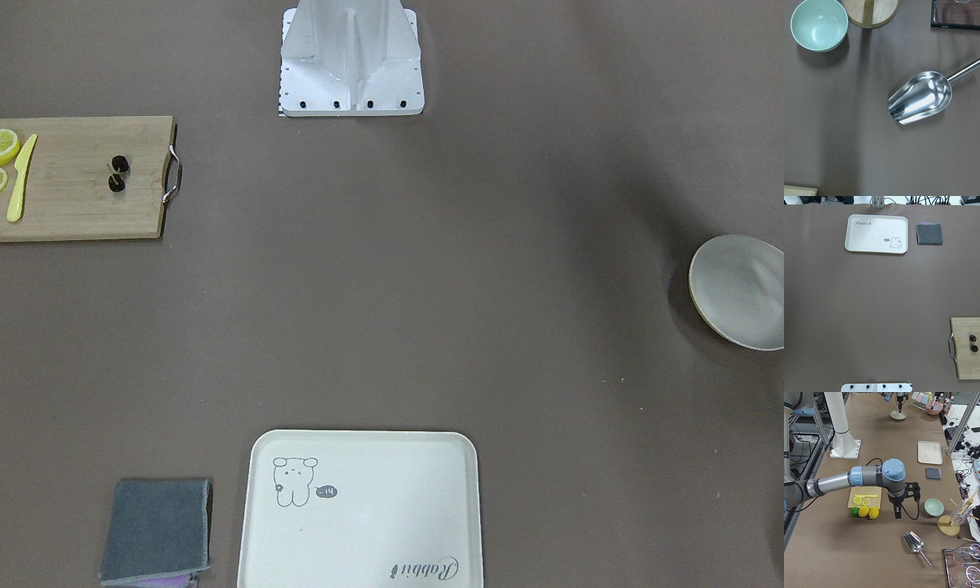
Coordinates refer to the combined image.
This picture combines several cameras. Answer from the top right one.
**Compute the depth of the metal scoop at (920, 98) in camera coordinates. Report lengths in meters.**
0.44

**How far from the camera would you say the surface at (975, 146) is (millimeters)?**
457

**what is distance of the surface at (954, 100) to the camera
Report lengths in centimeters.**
47

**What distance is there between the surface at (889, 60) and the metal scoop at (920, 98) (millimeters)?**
124

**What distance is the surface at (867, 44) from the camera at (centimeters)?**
48

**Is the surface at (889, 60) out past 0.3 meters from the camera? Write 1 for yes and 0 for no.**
1

